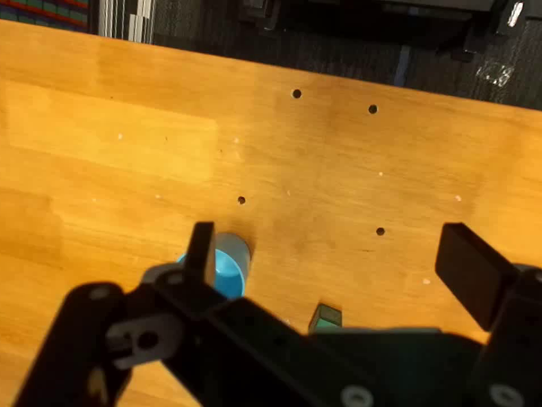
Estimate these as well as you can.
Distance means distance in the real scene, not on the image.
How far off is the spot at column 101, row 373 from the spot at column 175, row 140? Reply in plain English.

Straight line: 419 millimeters.

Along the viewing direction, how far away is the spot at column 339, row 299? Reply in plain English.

Estimated at 484 millimeters.

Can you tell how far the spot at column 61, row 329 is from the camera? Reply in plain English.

Depth: 90 millimeters.

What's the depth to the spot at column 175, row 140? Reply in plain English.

It's roughly 477 millimeters from the lens.

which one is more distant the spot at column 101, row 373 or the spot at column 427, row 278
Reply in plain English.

The spot at column 427, row 278 is more distant.

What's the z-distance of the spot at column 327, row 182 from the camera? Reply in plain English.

Depth: 457 millimeters.

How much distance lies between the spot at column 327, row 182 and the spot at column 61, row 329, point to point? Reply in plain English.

Around 386 millimeters, point to point.

